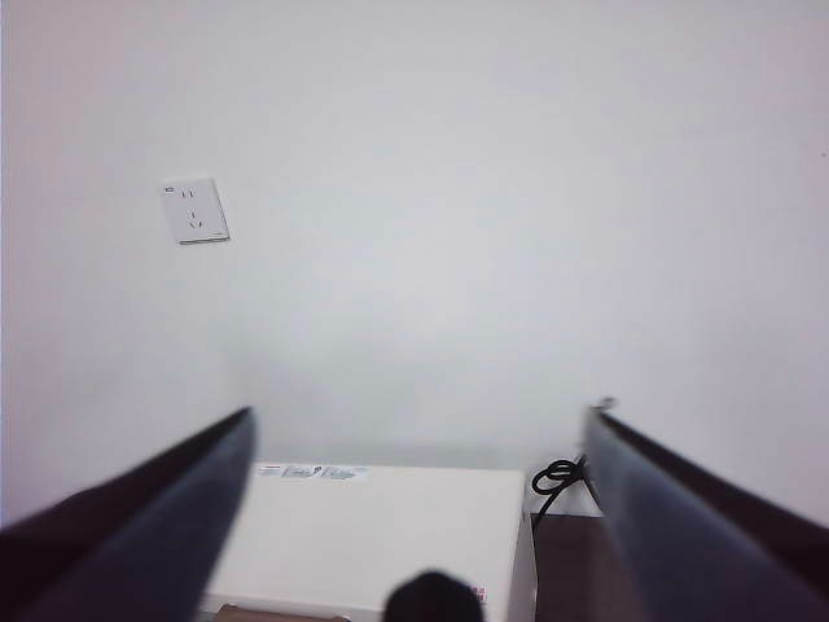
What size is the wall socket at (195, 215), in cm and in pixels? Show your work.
Physical size ≈ 8.6 cm
Opposite edges: (185, 178), (202, 241)
Size in the image = sqrt((202 - 185)^2 + (241 - 178)^2) = 65 px
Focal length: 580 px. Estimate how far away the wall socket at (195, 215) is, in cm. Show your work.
Distance from the camera = focal length * physical size / size in the image = 580 * 8.6 / 65 = 76.7 cm
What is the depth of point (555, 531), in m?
0.85
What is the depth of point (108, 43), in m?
0.74
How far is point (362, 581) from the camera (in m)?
0.55
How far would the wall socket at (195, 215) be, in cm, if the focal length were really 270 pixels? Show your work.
Distance from the camera = focal length * physical size / size in the image = 270 * 8.6 / 65 = 35.7 cm
